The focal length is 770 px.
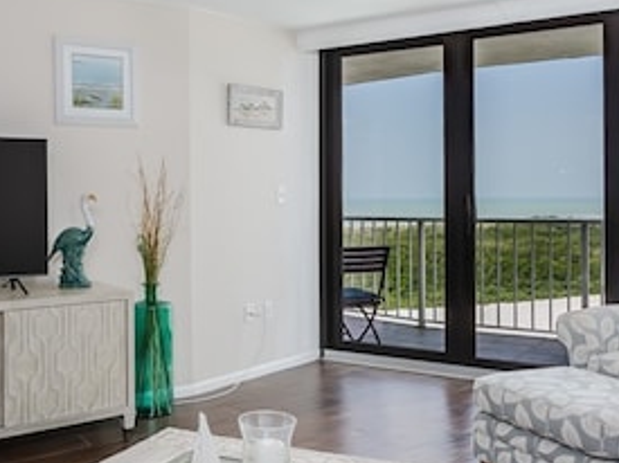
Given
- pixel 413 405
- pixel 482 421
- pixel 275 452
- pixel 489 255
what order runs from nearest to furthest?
pixel 275 452 → pixel 482 421 → pixel 413 405 → pixel 489 255

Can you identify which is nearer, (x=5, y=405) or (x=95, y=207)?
(x=5, y=405)

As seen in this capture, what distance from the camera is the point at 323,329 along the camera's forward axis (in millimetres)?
5564

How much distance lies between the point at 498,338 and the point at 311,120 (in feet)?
6.99

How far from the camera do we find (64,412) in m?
3.57

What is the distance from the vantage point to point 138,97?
444cm

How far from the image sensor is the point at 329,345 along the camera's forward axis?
554 centimetres

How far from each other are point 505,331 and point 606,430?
3365 millimetres

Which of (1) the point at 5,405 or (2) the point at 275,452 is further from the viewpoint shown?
(1) the point at 5,405

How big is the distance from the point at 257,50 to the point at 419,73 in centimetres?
110

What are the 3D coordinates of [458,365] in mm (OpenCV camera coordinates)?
(967, 878, 4981)

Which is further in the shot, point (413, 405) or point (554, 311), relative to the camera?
point (554, 311)

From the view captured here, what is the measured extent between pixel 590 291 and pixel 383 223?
1.56m

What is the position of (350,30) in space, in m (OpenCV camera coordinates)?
(0.26, -1.31, 5.15)

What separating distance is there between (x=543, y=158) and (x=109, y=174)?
2.62m

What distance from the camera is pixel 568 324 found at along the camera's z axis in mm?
3346

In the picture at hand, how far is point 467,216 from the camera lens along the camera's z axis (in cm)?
490

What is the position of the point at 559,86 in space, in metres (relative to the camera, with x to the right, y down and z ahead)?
(1.50, -0.87, 4.72)

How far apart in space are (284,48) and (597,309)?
9.37 ft

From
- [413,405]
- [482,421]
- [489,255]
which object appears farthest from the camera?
[489,255]

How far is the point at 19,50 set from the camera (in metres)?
4.02

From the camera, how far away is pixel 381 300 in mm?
5669

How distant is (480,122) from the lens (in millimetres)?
4950
